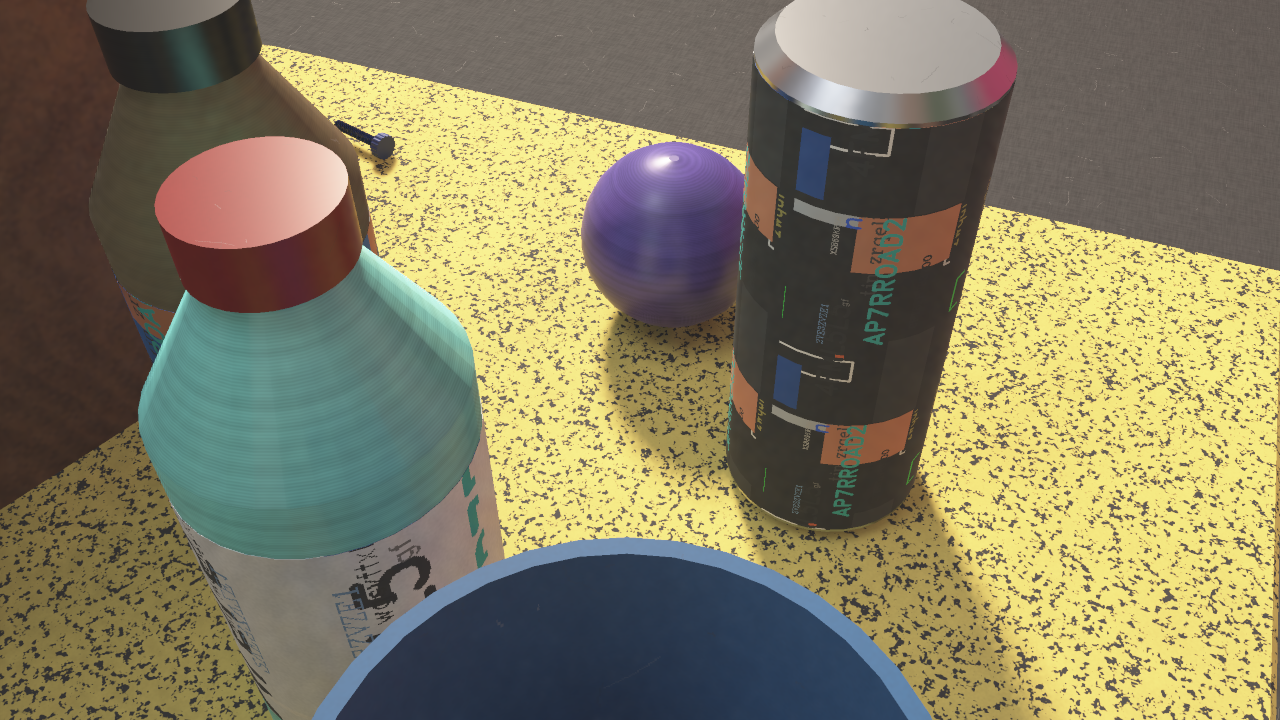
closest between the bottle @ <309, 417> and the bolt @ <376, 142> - the bottle
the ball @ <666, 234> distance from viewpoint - 326 millimeters
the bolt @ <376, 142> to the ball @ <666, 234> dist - 153 millimeters
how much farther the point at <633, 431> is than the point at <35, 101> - 63 millimeters
